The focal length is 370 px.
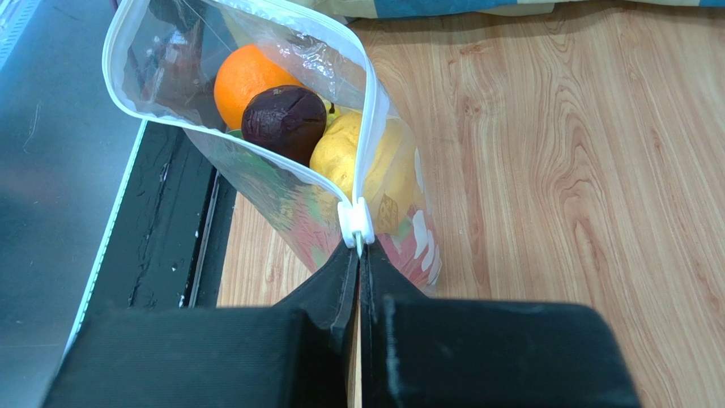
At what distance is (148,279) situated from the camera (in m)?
0.404

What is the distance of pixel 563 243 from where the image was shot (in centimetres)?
33.3

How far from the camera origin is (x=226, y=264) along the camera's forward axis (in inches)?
15.59

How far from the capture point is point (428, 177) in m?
0.388

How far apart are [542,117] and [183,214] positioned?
0.422 m

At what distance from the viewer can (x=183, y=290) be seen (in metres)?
0.393

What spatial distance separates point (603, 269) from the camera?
12.49 inches

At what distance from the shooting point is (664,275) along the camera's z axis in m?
0.306

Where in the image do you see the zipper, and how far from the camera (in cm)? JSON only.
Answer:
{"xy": [355, 222], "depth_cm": 12.1}

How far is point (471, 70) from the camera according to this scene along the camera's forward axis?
434 mm

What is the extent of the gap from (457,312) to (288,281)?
356mm

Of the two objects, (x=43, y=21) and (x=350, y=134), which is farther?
(x=43, y=21)

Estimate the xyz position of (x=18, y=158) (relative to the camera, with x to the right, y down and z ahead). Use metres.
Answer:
(-0.501, -0.065, 0.534)

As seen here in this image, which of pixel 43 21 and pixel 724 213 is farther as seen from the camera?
pixel 43 21

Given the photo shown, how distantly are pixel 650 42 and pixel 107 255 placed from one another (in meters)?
0.664

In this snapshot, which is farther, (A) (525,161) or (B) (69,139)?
(B) (69,139)

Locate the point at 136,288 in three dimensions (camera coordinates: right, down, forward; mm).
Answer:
(-246, 95, 403)

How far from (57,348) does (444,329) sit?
510 mm
